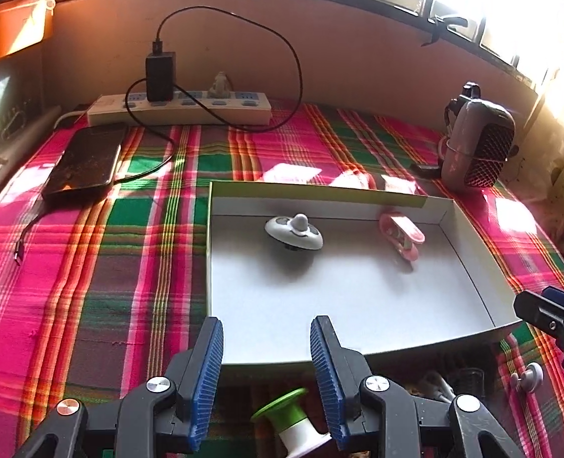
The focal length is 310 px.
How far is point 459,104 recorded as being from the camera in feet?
1.11

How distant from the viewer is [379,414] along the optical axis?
68 millimetres

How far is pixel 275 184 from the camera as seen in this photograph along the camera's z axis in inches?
9.52

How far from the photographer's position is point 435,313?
0.22 m

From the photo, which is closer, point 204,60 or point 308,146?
point 308,146

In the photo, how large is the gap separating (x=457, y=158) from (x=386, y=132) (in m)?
0.17

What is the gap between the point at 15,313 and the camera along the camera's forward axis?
0.490 ft

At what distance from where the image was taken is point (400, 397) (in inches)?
2.74

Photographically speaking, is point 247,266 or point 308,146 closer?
point 247,266

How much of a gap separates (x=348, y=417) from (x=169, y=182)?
0.867 feet

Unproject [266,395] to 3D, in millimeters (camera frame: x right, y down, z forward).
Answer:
(-8, 93, 154)

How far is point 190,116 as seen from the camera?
1.229ft

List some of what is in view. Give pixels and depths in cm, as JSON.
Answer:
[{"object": "phone", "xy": [85, 163], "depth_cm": 26.5}, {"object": "green spool", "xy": [290, 422], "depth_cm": 12.4}, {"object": "plaid cloth", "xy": [29, 307], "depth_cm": 15.6}, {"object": "pink clip", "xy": [401, 235], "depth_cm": 25.4}, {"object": "white smiley knob", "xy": [295, 231], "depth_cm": 22.2}]

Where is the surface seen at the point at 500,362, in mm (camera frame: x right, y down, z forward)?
(182, 105, 188)

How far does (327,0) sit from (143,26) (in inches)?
11.63

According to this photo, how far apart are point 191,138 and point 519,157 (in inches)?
30.97

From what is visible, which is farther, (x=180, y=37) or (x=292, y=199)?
(x=180, y=37)

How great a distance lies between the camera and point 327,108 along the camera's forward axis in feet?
1.68
